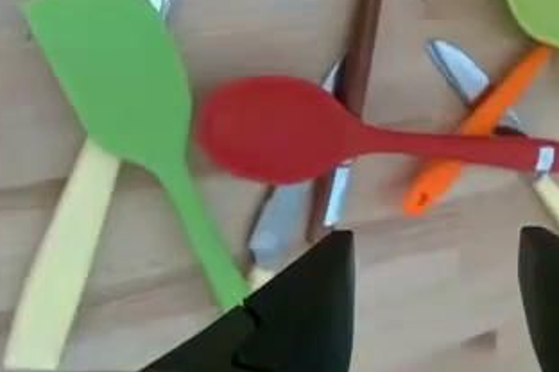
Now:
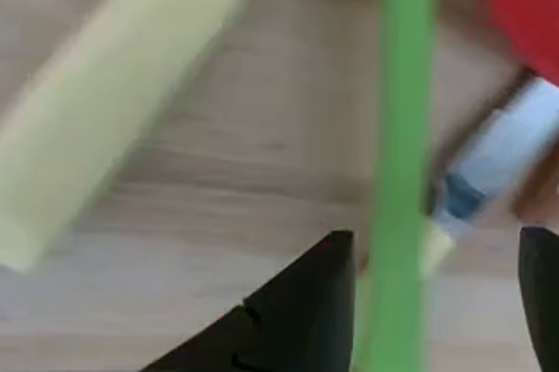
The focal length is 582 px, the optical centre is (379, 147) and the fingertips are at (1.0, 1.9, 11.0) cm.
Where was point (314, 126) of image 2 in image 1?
[167, 248]
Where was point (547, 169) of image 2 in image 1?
[314, 213]
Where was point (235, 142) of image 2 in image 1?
[131, 270]
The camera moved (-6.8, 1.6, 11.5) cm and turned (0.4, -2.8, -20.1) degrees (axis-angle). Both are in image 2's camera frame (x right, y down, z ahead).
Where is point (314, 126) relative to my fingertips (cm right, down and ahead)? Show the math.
In image 1: (167, 248)
Lens distortion: small
With the camera's turn undone = (167, 248) rotated by (-0.4, 2.8, 20.1) degrees = (176, 177)
Shift in x = 176 − 314 = -138 px
Pixels from centre = 176 − 379 = -203 px
Depth = (focal length × move right − pixels from centre × move ahead) ÷ shift = (582 × (-6.8) − (-203) × 11.5) ÷ (-138) = (-3957.6 − (-2334.5)) ÷ (-138) = -1623.1 ÷ (-138) = 11.8 cm
Right of the camera = (x − centre x) × depth ÷ focal length = (314 − 379) × 11.8 ÷ 582 = -1.3 cm
Down from the camera = (y − centre y) × depth ÷ focal length = (126 − 147) × 11.8 ÷ 582 = -0.4 cm
Offset = (right, down, depth) − fingertips = (-1.3, -0.4, 11.8) − (1.0, 1.9, 11.0) = (-2.3, -2.3, 0.8) cm
Between the fingers? no
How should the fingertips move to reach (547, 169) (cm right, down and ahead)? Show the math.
In image 1: (314, 213)
Lens distortion: small
With the camera's turn undone = (314, 213) rotated by (-0.4, 2.8, 20.1) degrees = (323, 195)
Shift in x = 323 − 547 = -224 px
Pixels from centre = 323 − 379 = -56 px
Depth = (focal length × move right − pixels from centre × move ahead) ÷ shift = (582 × (-6.8) − (-56) × 11.5) ÷ (-224) = (-3957.6 − (-644)) ÷ (-224) = -3313.6 ÷ (-224) = 14.8 cm
Right of the camera = (x − centre x) × depth ÷ focal length = (547 − 379) × 14.8 ÷ 582 = 4.3 cm
Down from the camera = (y − centre y) × depth ÷ focal length = (169 − 147) × 14.8 ÷ 582 = 0.6 cm
Offset = (right, down, depth) − fingertips = (4.3, 0.6, 14.8) − (1.0, 1.9, 11.0) = (3.3, -1.3, 3.8) cm
Between the fingers? no
